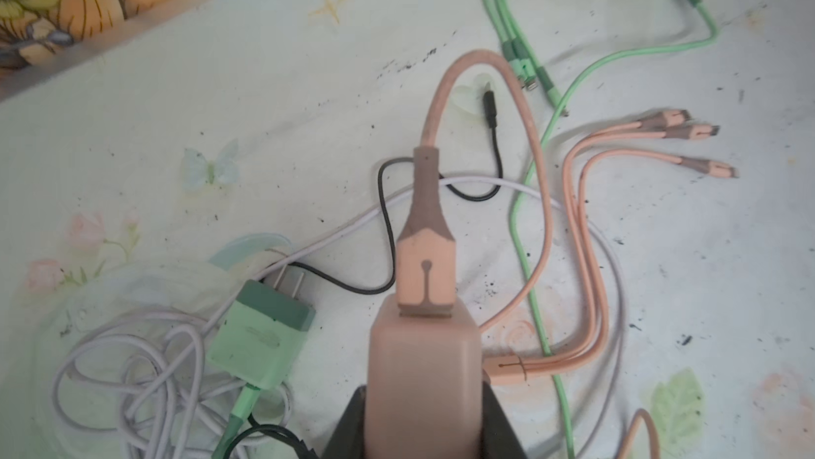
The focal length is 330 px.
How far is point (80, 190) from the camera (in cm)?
23.8
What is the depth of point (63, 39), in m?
0.282
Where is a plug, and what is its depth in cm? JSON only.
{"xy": [268, 320], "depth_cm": 18.6}
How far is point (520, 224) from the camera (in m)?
0.218
